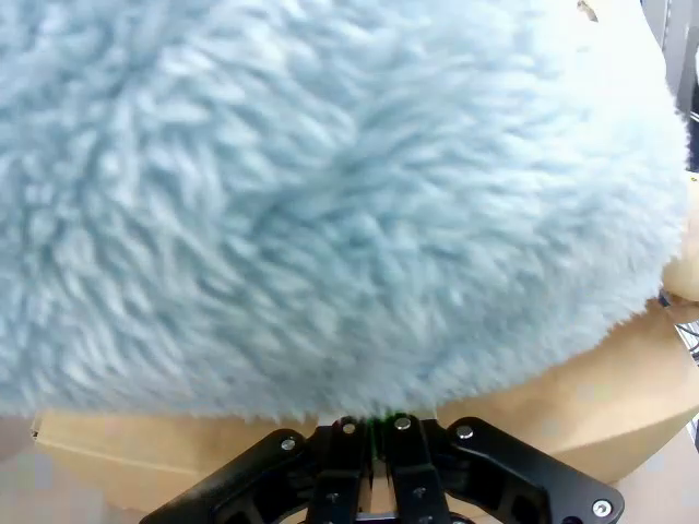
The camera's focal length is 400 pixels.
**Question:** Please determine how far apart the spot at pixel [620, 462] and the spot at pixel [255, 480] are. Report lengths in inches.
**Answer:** Approximately 8.2 inches

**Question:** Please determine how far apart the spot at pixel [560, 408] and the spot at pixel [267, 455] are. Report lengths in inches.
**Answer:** Approximately 5.4 inches

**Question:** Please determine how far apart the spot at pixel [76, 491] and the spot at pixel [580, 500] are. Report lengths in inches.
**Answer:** Approximately 11.5 inches

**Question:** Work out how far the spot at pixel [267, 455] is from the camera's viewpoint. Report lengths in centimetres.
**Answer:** Approximately 9.2 centimetres

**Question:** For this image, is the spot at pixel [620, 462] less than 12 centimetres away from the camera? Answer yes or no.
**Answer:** No

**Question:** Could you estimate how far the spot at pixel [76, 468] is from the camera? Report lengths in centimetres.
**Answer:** Approximately 14.7 centimetres

